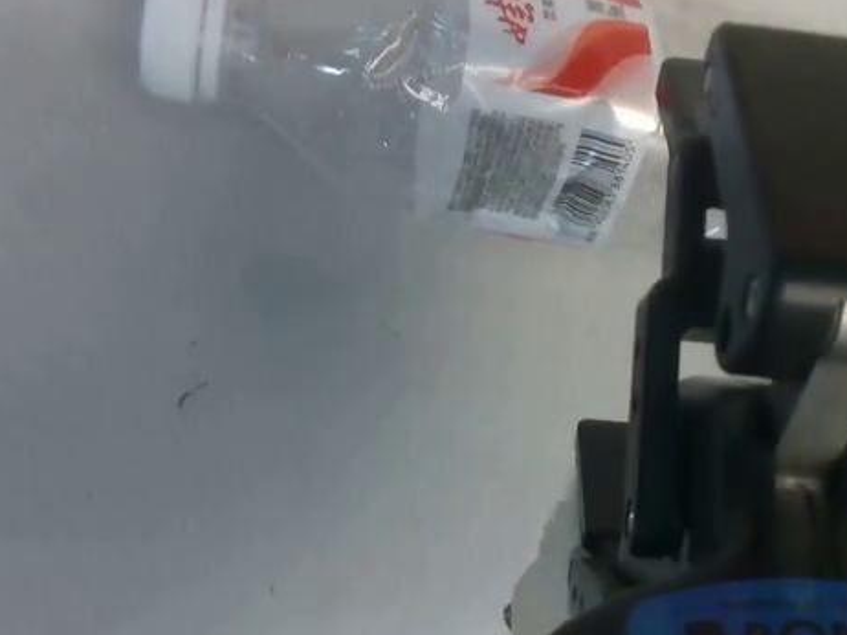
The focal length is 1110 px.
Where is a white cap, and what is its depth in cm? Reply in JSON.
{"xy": [186, 0], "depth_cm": 26.2}
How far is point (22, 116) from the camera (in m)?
0.32
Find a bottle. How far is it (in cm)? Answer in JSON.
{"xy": [475, 92], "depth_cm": 26.2}
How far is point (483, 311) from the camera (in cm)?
39.0
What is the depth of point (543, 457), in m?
0.45
